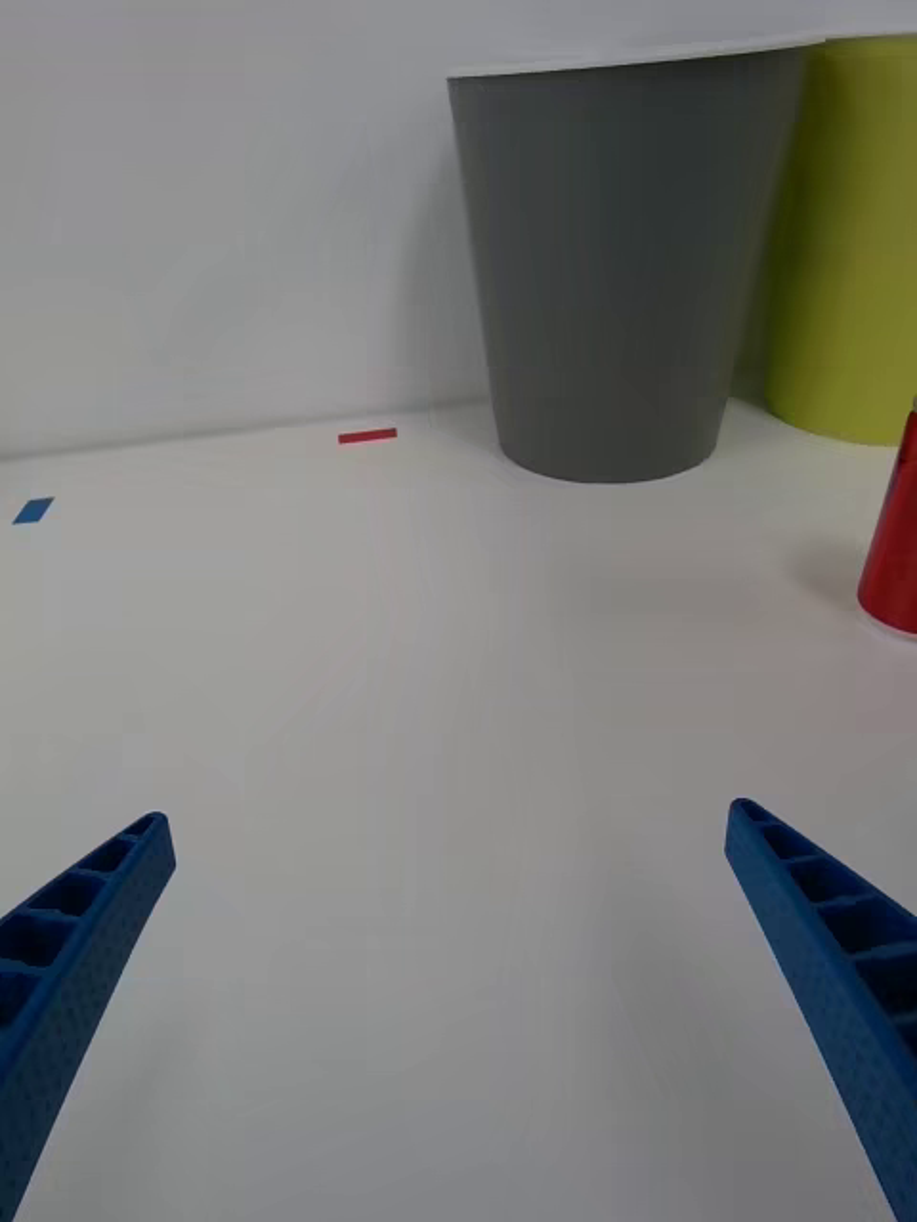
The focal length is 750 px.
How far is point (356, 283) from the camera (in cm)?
55.6
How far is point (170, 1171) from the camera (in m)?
0.193
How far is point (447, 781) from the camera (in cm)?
29.5
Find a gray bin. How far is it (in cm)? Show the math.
Location: (621, 268)
Endpoints: (625, 64), (661, 477)
Apparent span = sqrt((661 - 625)^2 + (477 - 64)^2) = 415 px
True span: about 22.8 cm
Depth = focal length * true span / apparent span = 750 * 22.8 / 415 = 41.2 cm
